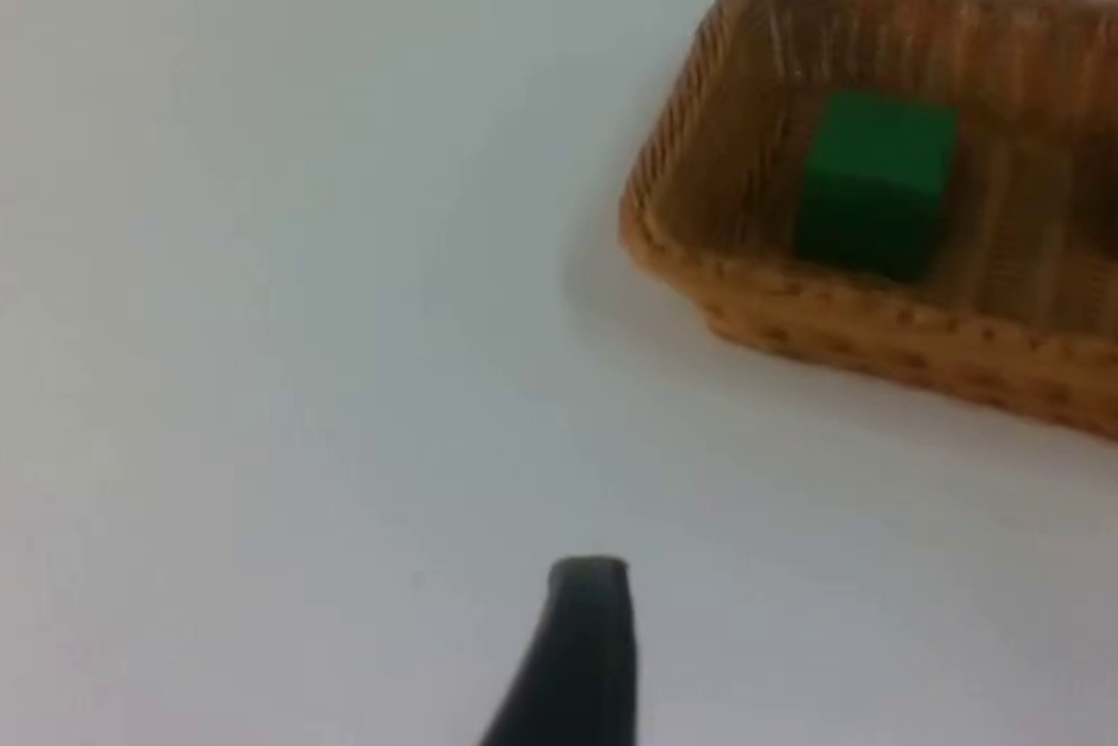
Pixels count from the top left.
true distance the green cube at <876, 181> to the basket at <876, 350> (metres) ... 0.060
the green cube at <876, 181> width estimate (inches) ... 1.9
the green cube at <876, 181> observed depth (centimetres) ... 48.4
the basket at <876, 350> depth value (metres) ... 0.475
